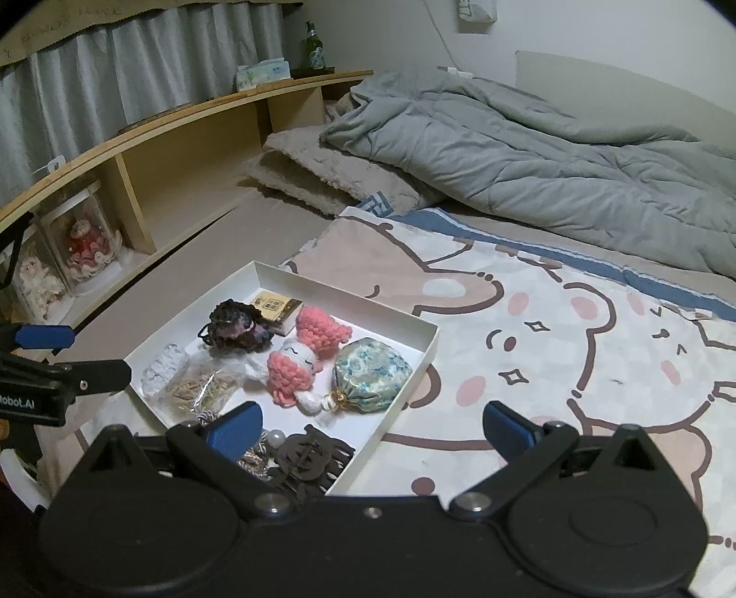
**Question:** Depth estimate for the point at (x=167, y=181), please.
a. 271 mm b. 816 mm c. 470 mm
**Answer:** b.

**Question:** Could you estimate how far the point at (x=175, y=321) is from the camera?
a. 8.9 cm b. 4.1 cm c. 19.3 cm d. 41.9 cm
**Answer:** d.

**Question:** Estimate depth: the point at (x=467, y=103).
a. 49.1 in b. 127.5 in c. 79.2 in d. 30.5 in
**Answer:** d.

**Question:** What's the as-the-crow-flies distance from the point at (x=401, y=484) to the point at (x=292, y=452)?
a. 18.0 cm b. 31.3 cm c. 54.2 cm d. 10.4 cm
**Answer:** d.

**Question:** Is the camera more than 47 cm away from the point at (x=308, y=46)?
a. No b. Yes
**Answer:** b.

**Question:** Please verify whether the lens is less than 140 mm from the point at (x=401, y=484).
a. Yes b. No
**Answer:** b.

